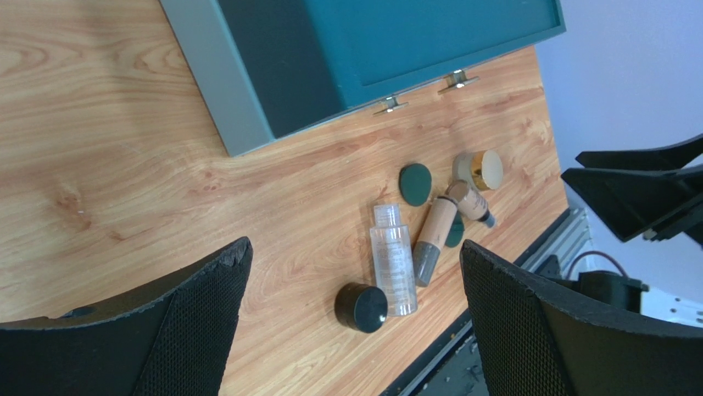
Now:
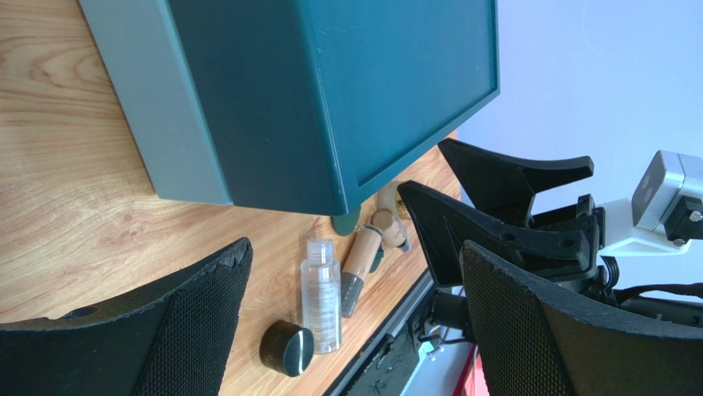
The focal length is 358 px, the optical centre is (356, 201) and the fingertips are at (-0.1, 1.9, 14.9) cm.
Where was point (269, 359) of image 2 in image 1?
[345, 317]
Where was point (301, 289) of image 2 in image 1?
[372, 254]
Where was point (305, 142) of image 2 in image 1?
[306, 52]
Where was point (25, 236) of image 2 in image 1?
[136, 183]
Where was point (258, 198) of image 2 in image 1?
[288, 124]
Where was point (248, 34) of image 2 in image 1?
out of view
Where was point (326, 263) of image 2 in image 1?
[393, 225]
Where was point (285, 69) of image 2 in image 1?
out of view
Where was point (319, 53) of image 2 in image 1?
out of view
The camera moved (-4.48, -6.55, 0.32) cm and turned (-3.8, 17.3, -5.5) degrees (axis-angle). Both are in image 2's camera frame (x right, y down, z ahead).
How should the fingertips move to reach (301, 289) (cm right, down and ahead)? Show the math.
In image 1: (372, 254)
Lens distortion: small
Corrected for the turn = (372, 254) rotated by (3.8, -17.3, 5.5) degrees = (258, 227)
Disparity in y = 227 − 289 = -62 px
Pixels from centre = 227 − 201 = 26 px
Depth = (focal length × move down − pixels from centre × move ahead) ÷ disparity = (358 × (-6.55) − 26 × 0.32) ÷ (-62) = (-2344.9 − 8.32) ÷ (-62) = -2353.22 ÷ (-62) = 38.0 cm
Right of the camera = (x − centre x) × depth ÷ focal length = (301 − 356) × 38.0 ÷ 358 = -5.8 cm
Down from the camera = (y − centre y) × depth ÷ focal length = (289 − 201) × 38.0 ÷ 358 = 9.3 cm
Offset = (right, down, depth) − fingertips = (-5.8, 9.3, 38.0) − (-0.1, 1.9, 14.9) = (-5.7, 7.4, 23.1) cm
Between the fingers? no
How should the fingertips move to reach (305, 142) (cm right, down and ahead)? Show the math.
In image 1: (306, 52)
Lens distortion: small
Corrected for the turn = (306, 52) rotated by (3.8, -17.3, 5.5) degrees = (202, -2)
Disparity in y = -2 − 142 = -144 px
Pixels from centre = -2 − 201 = -203 px
Depth = (focal length × move down − pixels from centre × move ahead) ÷ disparity = (358 × (-6.55) − (-203) × 0.32) ÷ (-144) = (-2344.9 − (-64.96)) ÷ (-144) = -2279.94 ÷ (-144) = 15.8 cm
Right of the camera = (x − centre x) × depth ÷ focal length = (305 − 356) × 15.8 ÷ 358 = -2.3 cm
Down from the camera = (y − centre y) × depth ÷ focal length = (142 − 201) × 15.8 ÷ 358 = -2.6 cm
Offset = (right, down, depth) − fingertips = (-2.3, -2.6, 15.8) − (-0.1, 1.9, 14.9) = (-2.2, -4.5, 0.9) cm
Between the fingers? no
